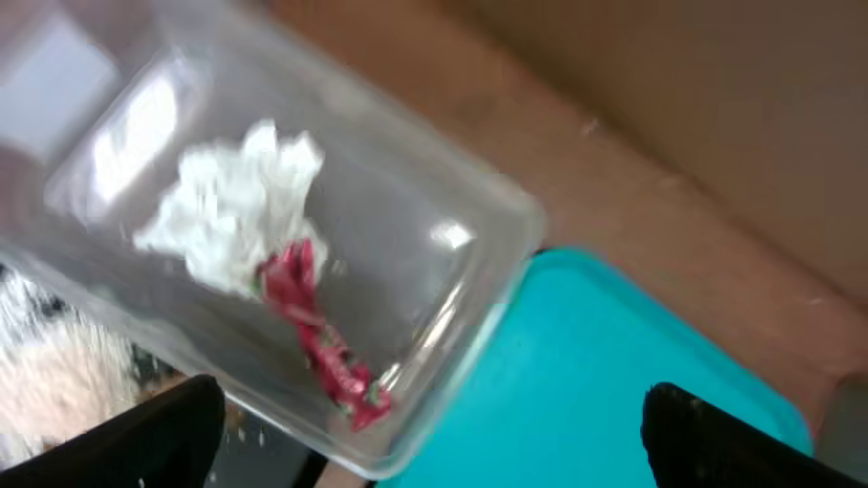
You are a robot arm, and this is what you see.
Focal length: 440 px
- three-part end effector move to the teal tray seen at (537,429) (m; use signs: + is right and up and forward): [0.084, -0.220, 0.185]
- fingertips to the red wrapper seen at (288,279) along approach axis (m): 0.189
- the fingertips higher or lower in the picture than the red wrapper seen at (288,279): lower
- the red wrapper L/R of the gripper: left
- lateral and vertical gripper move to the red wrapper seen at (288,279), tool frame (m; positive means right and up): [-0.100, -0.081]
